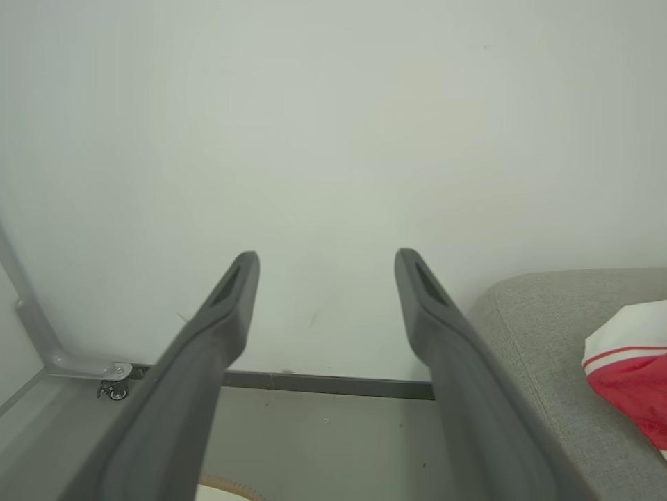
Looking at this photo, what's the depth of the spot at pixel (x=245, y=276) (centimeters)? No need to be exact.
9 cm
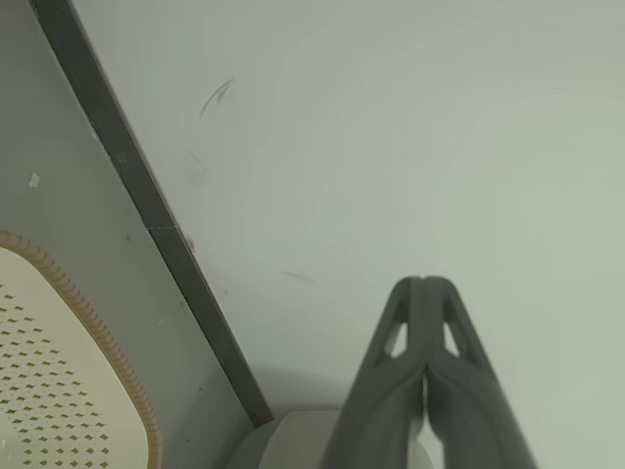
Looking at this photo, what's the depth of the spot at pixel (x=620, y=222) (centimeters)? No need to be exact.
53 cm
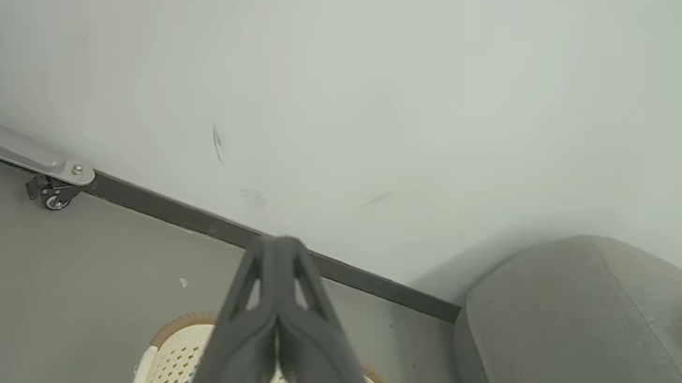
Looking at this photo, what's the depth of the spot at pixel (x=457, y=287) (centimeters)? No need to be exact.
87 cm
